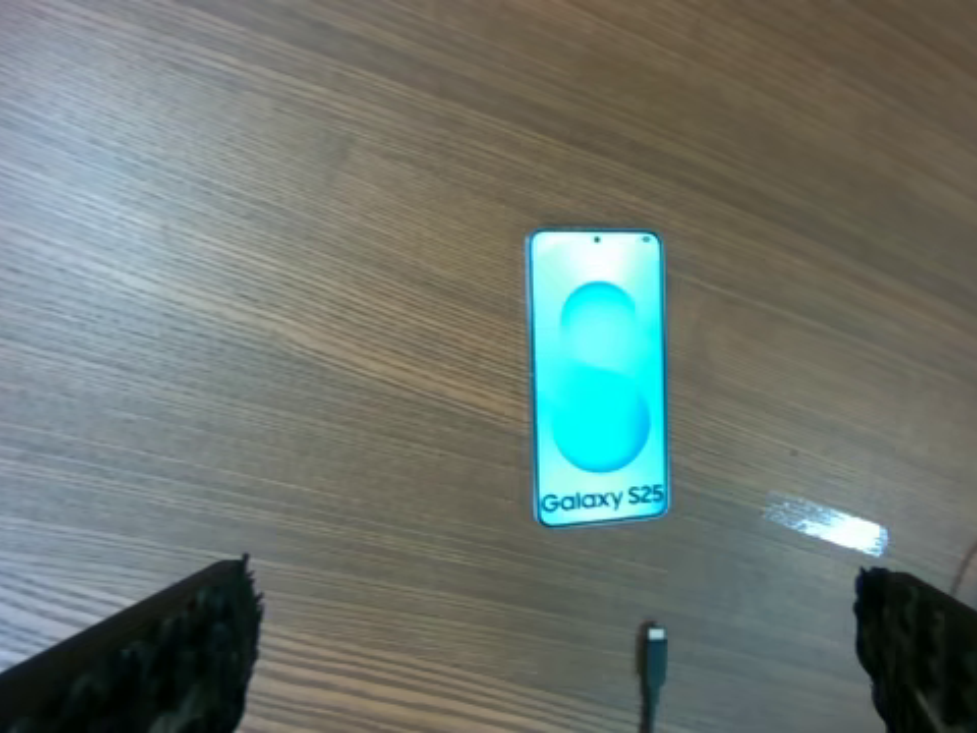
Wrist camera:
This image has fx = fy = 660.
How far is it from the fingertips to the phone at (595, 267)? Answer in cm. Tell me briefly. Answer: Straight-line range from the fingertips to the phone at (595, 267): 24.4 centimetres.
